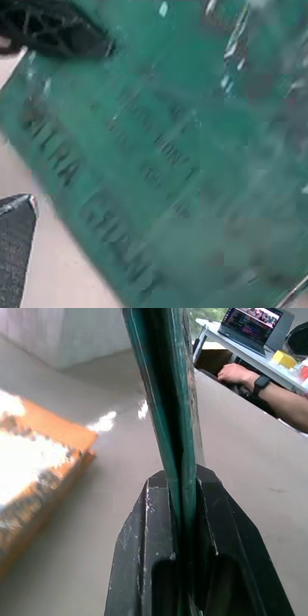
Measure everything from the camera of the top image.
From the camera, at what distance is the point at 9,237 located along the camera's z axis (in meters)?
0.094

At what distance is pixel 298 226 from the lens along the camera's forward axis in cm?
18.9

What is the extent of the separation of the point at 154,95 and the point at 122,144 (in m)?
0.025

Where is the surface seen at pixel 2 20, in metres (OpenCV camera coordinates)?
(-0.066, -0.058, 0.261)

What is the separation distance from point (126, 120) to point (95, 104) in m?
0.019

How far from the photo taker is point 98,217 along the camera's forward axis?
238 mm

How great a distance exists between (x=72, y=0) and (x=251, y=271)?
0.140 meters

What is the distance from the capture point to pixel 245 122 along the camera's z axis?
0.673 feet

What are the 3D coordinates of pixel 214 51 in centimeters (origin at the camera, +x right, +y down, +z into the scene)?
(2.2, -3.7, 21.4)

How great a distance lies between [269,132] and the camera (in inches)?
7.78

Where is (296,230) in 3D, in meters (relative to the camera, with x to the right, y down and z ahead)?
(0.046, 0.025, 0.189)

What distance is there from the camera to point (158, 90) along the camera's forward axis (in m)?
0.233

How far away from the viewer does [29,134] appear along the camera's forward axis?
27.3 cm

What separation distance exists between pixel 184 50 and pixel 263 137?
49mm

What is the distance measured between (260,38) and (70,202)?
10.7cm

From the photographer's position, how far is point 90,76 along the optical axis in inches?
10.05

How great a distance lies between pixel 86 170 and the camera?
0.815 feet
